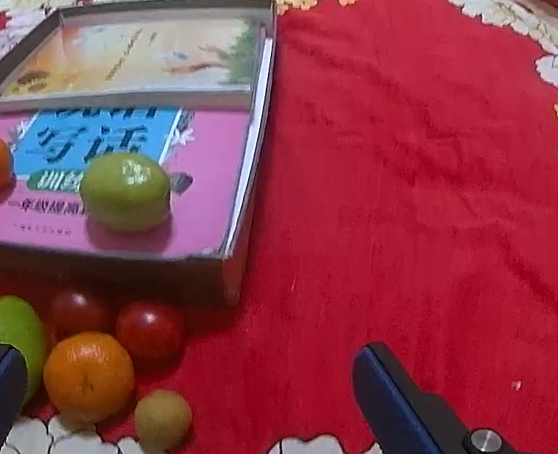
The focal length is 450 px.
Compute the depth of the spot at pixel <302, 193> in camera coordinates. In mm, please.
Roughly 245 mm.

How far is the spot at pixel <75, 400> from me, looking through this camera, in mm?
155 mm, roughly.

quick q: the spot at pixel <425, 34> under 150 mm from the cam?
nope

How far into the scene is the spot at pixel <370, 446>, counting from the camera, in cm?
Its depth is about 15.5 cm.

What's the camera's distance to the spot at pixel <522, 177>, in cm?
I'd estimate 25.0 cm.

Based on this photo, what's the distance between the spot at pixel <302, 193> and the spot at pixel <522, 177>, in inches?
About 5.6 in.

